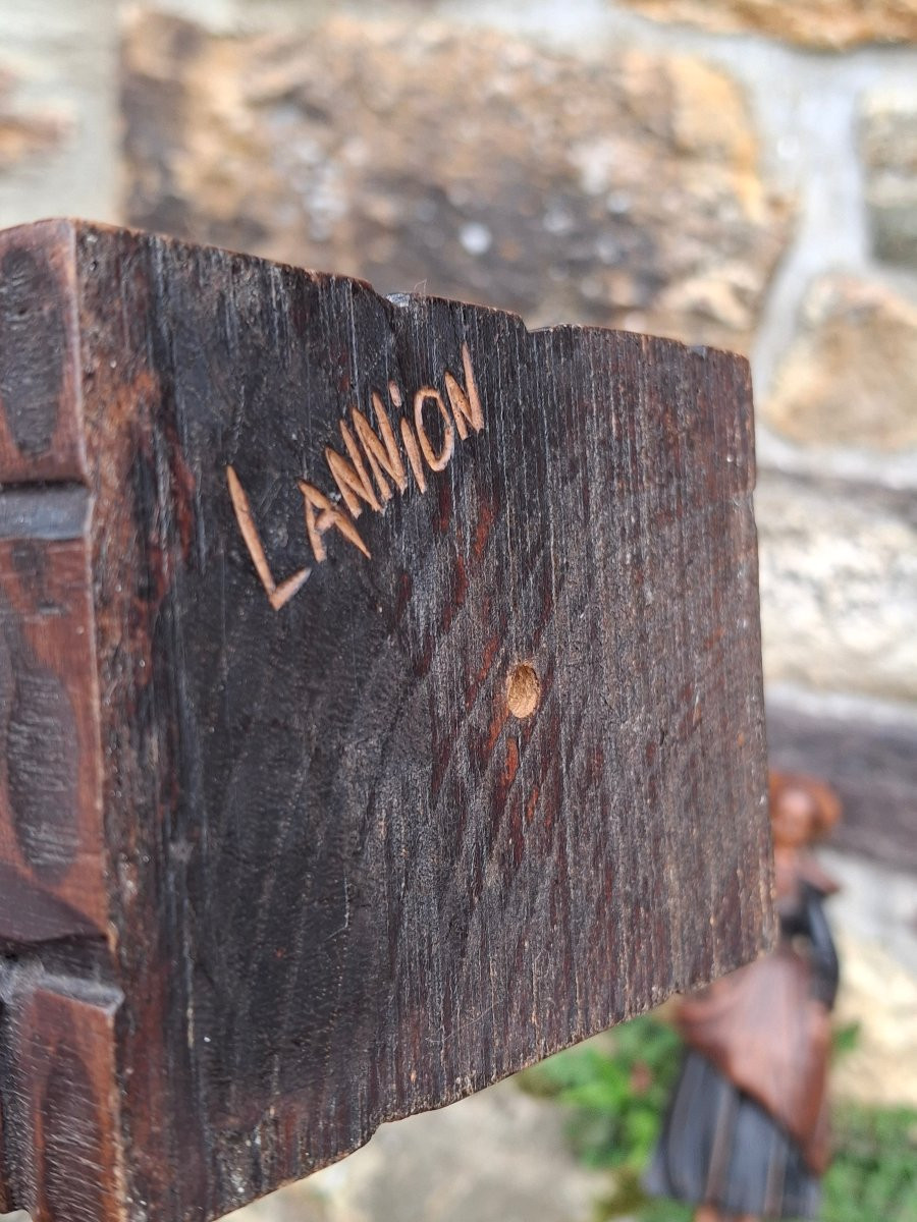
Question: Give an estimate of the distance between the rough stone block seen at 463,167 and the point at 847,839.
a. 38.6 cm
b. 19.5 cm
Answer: a

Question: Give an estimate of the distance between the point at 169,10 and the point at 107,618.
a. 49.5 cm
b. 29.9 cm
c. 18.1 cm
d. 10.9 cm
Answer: a

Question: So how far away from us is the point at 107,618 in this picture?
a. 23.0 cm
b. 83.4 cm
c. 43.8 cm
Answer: c

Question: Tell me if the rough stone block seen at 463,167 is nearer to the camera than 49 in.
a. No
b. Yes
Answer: b

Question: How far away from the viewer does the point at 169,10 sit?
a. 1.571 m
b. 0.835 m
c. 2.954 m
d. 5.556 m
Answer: b

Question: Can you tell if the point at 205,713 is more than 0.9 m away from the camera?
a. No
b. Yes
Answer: a

